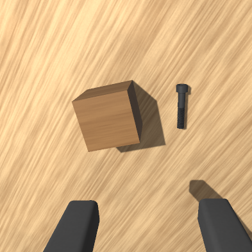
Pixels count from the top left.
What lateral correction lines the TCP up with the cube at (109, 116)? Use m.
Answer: Estimate: 0.02 meters left.
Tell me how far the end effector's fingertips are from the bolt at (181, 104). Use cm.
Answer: approx 9 centimeters
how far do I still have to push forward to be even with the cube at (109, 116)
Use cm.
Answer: About 7 centimeters along the axis.
